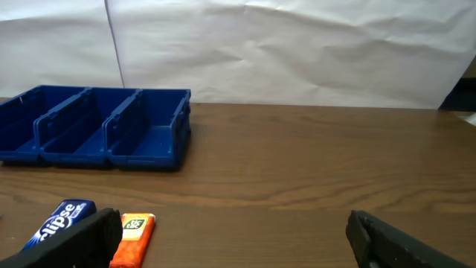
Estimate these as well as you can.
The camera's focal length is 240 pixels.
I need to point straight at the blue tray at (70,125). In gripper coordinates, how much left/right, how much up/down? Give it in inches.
left 11.3 inches and down 4.1 inches

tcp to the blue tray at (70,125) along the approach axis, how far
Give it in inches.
11.4 inches

